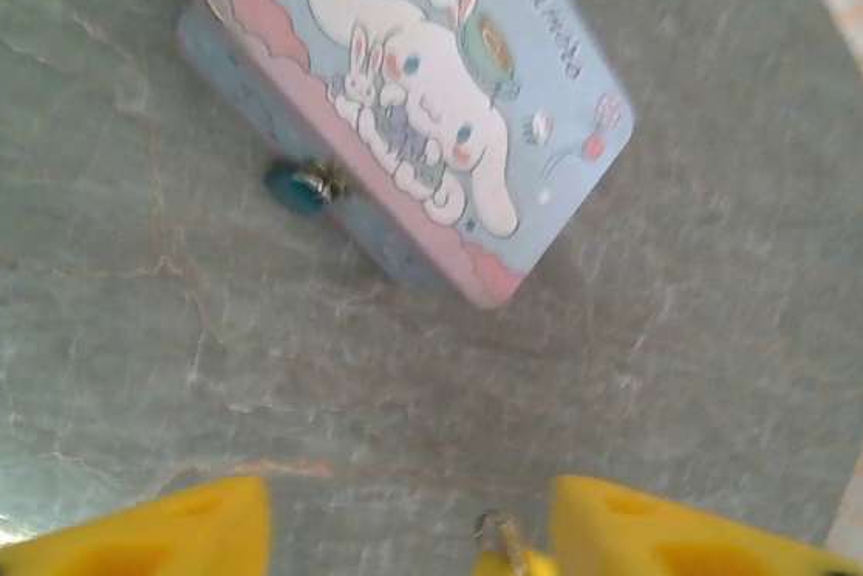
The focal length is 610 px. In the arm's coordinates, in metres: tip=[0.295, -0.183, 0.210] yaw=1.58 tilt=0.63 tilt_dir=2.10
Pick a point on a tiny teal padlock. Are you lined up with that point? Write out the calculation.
Tiny teal padlock: pixel (297, 186)
Where the gripper would land, going straight down: (164, 302)
Error right in the picture ≈ 0.054 m
Error up in the picture ≈ 0.050 m
Picture right, in the arm's axes = (cos(yaw), sin(yaw)) = (cos(1.58), sin(1.58)) = (-0.009, 1.000)
Picture up, in the arm's axes = (-sin(yaw), cos(yaw)) = (-1.000, -0.009)
Move = error right × picture right + error up × picture up = 0.054 × (-0.009, 1.000) + 0.050 × (-1.000, -0.009) = (-0.050, 0.054) m
New position = tip + move = (0.295, -0.183) + (-0.050, 0.054) = (0.245, -0.129) m
Distance to move = √((-0.050)² + 0.054²) = 0.074 m
Lined up (within 0.02 m)? 0.074 ≥ 0.02, so no
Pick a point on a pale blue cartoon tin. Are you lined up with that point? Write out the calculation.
Pale blue cartoon tin: pixel (409, 109)
Where the gripper would land, going straight down: (164, 302)
Error right in the picture ≈ 0.083 m
Error up in the picture ≈ 0.078 m
Picture right, in the arm's axes = (cos(yaw), sin(yaw)) = (cos(1.58), sin(1.58)) = (-0.009, 1.000)
Picture up, in the arm's axes = (-sin(yaw), cos(yaw)) = (-1.000, -0.009)
Move = error right × picture right + error up × picture up = 0.083 × (-0.009, 1.000) + 0.078 × (-1.000, -0.009) = (-0.079, 0.082) m
New position = tip + move = (0.295, -0.183) + (-0.079, 0.082) = (0.216, -0.101) m
Distance to move = √((-0.079)² + 0.082²) = 0.114 m
Lined up (within 0.02 m)? 0.114 ≥ 0.02, so no
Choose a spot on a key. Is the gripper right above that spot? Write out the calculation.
Key: pixel (503, 539)
Where the gripper would land, going straight down: (164, 302)
Error right in the picture ≈ 0.050 m
Error up in the picture ≈ -0.041 m
Picture right, in the arm's axes = (cos(yaw), sin(yaw)) = (cos(1.58), sin(1.58)) = (-0.009, 1.000)
Picture up, in the arm's axes = (-sin(yaw), cos(yaw)) = (-1.000, -0.009)
Move = error right × picture right + error up × picture up = 0.050 × (-0.009, 1.000) + (-0.041) × (-1.000, -0.009) = (0.041, 0.050) m
New position = tip + move = (0.295, -0.183) + (0.041, 0.050) = (0.336, -0.133) m
Distance to move = √(0.041² + 0.050²) = 0.065 m
Lined up (within 0.02 m)? 0.065 ≥ 0.02, so no
